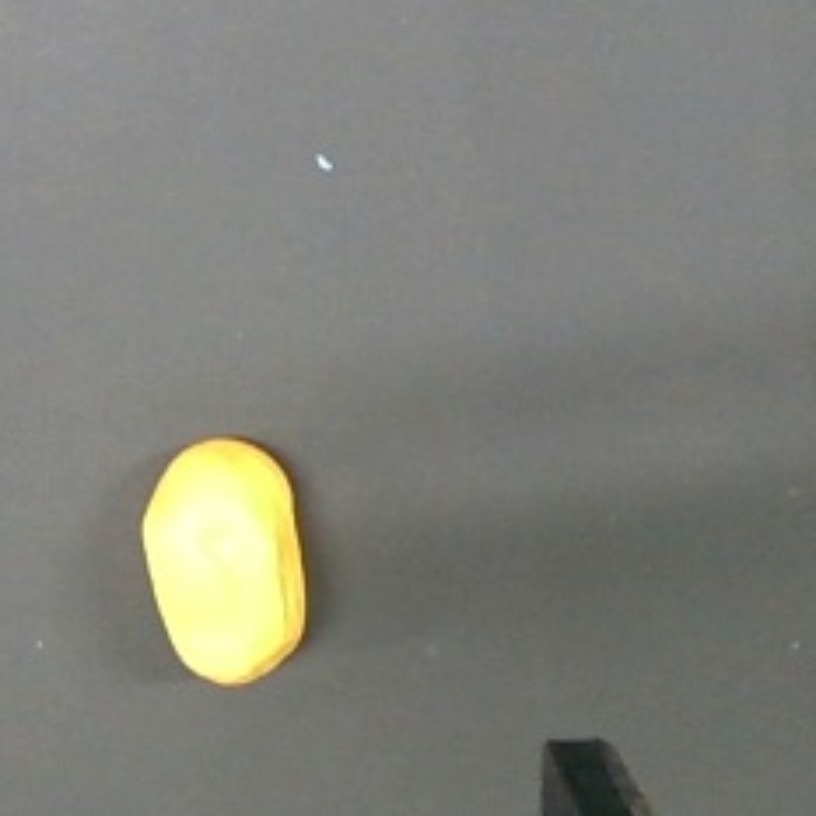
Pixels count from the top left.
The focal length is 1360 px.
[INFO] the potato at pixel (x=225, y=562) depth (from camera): 49cm.
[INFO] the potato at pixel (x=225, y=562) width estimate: 6cm.
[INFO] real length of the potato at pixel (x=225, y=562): 9cm.
